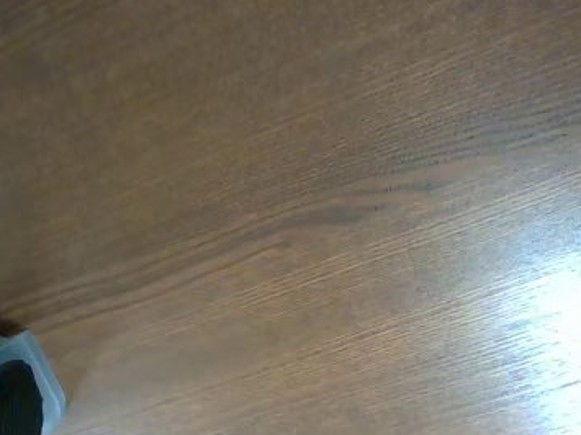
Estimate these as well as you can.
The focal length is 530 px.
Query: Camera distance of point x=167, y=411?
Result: ~0.358 m
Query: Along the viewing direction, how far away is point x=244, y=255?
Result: ~0.330 m
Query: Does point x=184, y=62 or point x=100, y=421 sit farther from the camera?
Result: point x=100, y=421
